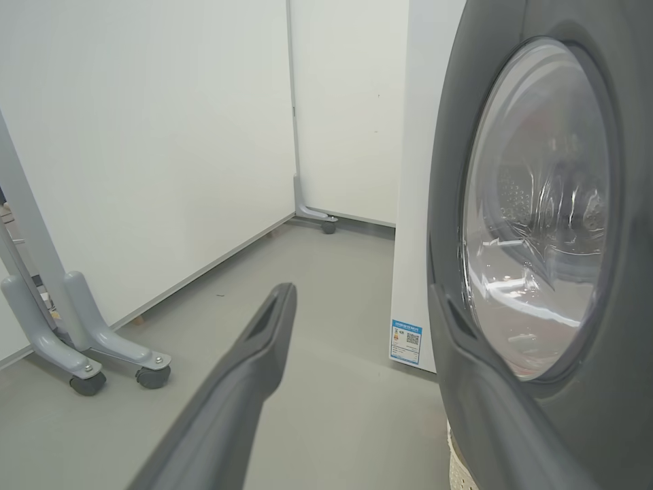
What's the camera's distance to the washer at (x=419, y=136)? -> 49.1 centimeters.
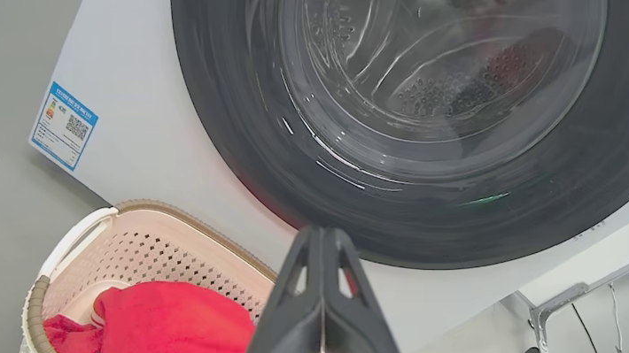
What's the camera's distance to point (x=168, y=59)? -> 45.2 centimeters.
